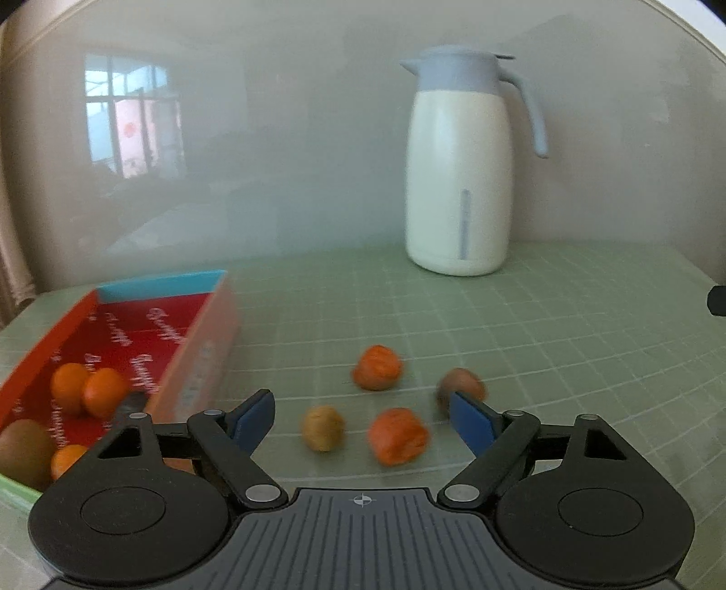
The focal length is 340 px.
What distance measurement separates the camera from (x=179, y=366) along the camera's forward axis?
18.0cm

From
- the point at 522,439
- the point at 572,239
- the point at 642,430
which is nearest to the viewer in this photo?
the point at 522,439

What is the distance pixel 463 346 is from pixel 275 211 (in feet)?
1.084

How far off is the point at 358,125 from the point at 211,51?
0.250 meters

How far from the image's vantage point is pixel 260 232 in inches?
18.73

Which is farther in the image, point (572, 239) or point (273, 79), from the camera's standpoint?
point (572, 239)

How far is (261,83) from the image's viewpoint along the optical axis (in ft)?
1.216

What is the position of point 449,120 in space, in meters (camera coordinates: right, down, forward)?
(0.090, -0.203, 0.308)

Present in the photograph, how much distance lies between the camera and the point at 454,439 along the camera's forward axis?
19.6cm

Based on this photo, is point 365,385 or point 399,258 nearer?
point 365,385

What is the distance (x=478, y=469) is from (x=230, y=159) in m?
0.484

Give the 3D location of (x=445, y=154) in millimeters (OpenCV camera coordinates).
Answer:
(86, -169, 324)

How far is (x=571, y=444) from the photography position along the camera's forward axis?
7.4 centimetres

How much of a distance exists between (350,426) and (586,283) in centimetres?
34.3

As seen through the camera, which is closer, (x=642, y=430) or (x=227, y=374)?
(x=642, y=430)

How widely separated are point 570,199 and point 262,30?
0.536m

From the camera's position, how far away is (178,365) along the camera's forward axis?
178 millimetres

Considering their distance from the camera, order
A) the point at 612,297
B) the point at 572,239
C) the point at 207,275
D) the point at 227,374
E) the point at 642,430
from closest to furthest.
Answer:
1. the point at 642,430
2. the point at 227,374
3. the point at 207,275
4. the point at 612,297
5. the point at 572,239

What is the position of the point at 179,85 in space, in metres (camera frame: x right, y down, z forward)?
(-0.267, -0.331, 0.355)

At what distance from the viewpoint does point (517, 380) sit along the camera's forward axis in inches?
9.22

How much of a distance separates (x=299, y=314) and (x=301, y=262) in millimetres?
137

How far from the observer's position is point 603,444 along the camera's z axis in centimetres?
7.5

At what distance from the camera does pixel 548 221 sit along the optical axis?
1.580ft
